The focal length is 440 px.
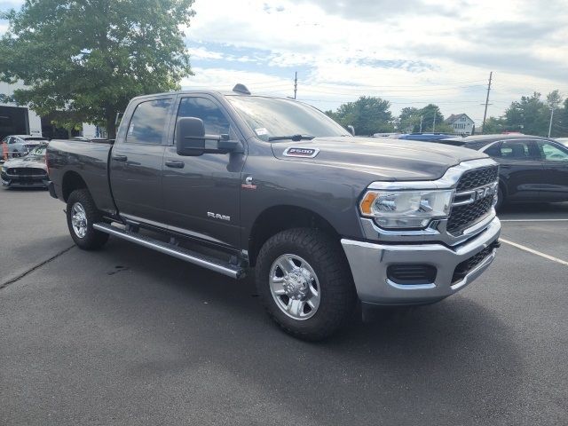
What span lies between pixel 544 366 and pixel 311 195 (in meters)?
2.03

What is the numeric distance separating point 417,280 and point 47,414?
2403mm

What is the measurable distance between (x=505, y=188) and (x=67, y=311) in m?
8.28

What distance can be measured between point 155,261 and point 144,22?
17029mm

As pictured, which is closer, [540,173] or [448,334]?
[448,334]

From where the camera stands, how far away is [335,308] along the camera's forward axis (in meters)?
3.15

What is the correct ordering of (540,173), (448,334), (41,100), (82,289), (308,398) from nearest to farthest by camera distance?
(308,398) < (448,334) < (82,289) < (540,173) < (41,100)

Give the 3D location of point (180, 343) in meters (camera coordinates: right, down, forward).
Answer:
(-0.80, 1.01, 3.39)

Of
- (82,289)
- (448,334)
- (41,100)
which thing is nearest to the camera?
(448,334)

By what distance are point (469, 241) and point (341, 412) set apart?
1.57 m

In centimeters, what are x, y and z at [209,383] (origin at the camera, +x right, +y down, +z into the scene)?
(-48, 112, 286)

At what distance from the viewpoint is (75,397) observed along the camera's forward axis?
268 centimetres

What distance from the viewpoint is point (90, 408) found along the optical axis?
8.44 ft

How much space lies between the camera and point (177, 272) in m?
5.16

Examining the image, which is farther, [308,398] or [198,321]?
[198,321]

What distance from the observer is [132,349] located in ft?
10.8

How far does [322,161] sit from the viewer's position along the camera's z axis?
3285 mm

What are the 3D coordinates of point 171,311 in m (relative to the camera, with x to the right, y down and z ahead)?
(-1.03, 0.91, 4.00)

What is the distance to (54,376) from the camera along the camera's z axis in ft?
9.53

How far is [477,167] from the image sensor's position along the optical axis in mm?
3283

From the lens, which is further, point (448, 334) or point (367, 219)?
point (448, 334)

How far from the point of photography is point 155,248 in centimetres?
456

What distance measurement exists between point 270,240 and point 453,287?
1408 mm
